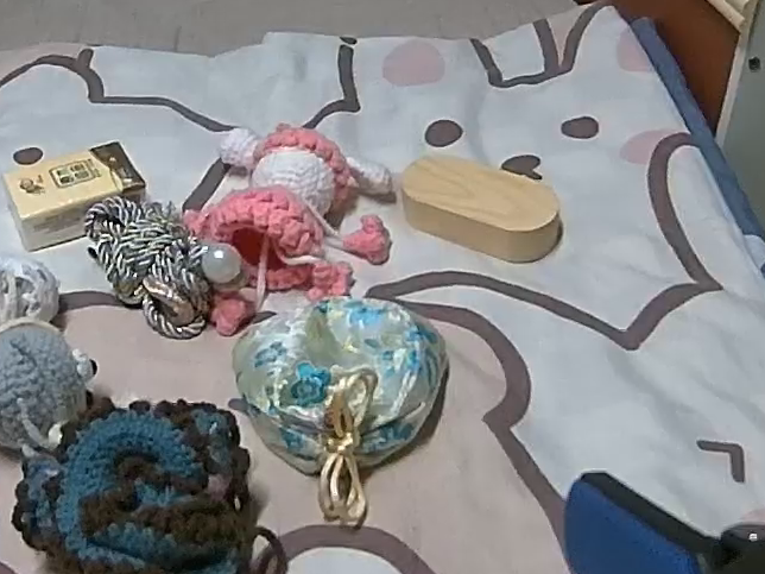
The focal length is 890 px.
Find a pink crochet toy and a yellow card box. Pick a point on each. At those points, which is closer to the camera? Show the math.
Pink crochet toy: pixel (292, 210), depth ~ 41.7 cm
Yellow card box: pixel (73, 193), depth ~ 47.1 cm
Comparison: 41.7 < 47.1
Answer: pink crochet toy
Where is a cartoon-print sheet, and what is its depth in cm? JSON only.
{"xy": [506, 151], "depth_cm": 51.6}
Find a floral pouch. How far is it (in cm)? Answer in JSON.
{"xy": [342, 377], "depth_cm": 35.8}
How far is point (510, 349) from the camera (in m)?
0.393
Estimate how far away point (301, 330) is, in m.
0.375
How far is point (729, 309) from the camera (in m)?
0.384
